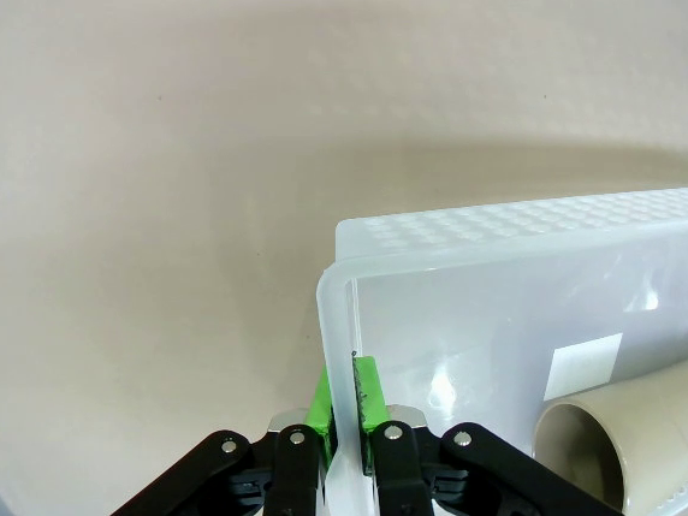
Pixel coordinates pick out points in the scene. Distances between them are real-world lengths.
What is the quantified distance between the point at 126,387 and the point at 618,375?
1.032 ft

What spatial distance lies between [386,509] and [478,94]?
17.2 cm

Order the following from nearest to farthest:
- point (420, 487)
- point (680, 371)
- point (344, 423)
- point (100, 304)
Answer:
point (420, 487), point (344, 423), point (680, 371), point (100, 304)

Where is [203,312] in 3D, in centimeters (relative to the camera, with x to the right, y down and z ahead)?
(-7.6, 3.0, 22.9)

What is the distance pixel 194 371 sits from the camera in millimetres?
245

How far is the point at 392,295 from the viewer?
0.202m

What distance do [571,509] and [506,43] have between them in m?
0.184

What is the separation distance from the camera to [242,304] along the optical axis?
0.226 metres

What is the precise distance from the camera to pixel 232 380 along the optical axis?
24.5cm

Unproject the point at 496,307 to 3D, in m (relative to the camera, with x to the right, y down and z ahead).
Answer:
(0.076, 0.025, 0.208)

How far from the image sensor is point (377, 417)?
0.357 feet

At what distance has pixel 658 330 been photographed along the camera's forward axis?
0.215 m

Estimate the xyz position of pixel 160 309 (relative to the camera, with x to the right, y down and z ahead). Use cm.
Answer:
(-10.4, 2.9, 23.1)

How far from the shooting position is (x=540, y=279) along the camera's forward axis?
204 millimetres

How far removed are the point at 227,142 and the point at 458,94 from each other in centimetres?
10.9

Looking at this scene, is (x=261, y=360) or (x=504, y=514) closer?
(x=504, y=514)

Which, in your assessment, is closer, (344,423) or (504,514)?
(504,514)

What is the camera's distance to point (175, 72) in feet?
0.599

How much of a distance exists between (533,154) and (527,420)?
15.4 cm

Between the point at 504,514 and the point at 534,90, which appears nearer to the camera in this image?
the point at 504,514

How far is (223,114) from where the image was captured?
0.190m

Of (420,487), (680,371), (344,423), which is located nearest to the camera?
(420,487)

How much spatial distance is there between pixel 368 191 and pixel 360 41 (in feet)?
0.229
